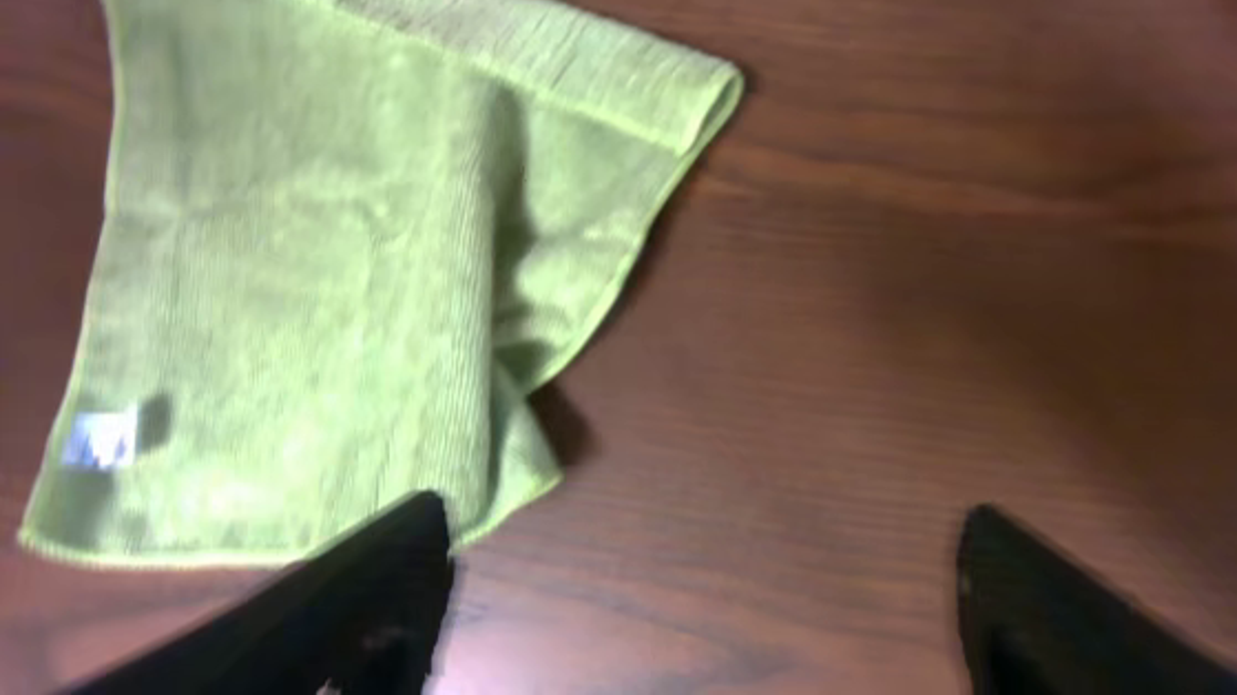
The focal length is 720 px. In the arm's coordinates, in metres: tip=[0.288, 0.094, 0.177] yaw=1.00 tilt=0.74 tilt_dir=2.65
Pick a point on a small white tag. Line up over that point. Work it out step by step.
Small white tag: at (100, 448)
Where the gripper would land: (737, 534)
Gap right in the image ≈ -0.262 m
Gap up in the image ≈ 0.031 m
Image right, in the arm's axes = (cos(yaw), sin(yaw)) = (cos(1.00), sin(1.00)) = (0.540, 0.841)
Image up, in the arm's axes = (-sin(yaw), cos(yaw)) = (-0.841, 0.540)
Move = gap right × image right + gap up × image up = -0.262 × (0.540, 0.841) + 0.031 × (-0.841, 0.540) = (-0.168, -0.204) m
Goal = tip + move = (0.288, 0.094) + (-0.168, -0.204) = (0.120, -0.110) m
Length of the move = √((-0.168)² + (-0.204)²) = 0.264 m
Lined up to begin with (within 0.02 m)? 0.264 ≥ 0.02, so no
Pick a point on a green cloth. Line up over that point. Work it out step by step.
Green cloth: at (406, 142)
Where the gripper would land: (737, 534)
Gap right in the image ≈ -0.144 m
Gap up in the image ≈ 0.164 m
Image right, in the arm's axes = (cos(yaw), sin(yaw)) = (cos(1.00), sin(1.00)) = (0.540, 0.841)
Image up, in the arm's axes = (-sin(yaw), cos(yaw)) = (-0.841, 0.540)
Move = gap right × image right + gap up × image up = -0.144 × (0.540, 0.841) + 0.164 × (-0.841, 0.540) = (-0.216, -0.033) m
Goal = tip + move = (0.288, 0.094) + (-0.216, -0.033) = (0.072, 0.061) m
Length of the move = √((-0.216)² + (-0.033)²) = 0.219 m
Lined up to begin with (within 0.02 m)? 0.219 ≥ 0.02, so no
